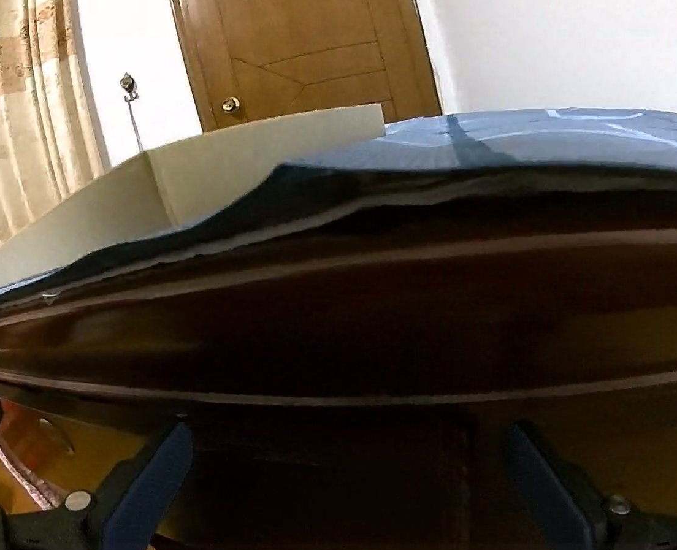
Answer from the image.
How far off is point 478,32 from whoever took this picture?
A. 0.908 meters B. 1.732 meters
A.
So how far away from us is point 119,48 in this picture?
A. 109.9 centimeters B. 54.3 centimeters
A.
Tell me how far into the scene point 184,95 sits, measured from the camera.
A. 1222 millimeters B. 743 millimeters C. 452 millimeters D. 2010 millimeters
A.
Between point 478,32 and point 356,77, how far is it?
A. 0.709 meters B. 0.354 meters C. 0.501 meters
C.
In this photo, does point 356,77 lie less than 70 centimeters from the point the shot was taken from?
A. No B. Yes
A.
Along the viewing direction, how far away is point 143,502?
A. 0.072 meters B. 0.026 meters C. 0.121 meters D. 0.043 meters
A.
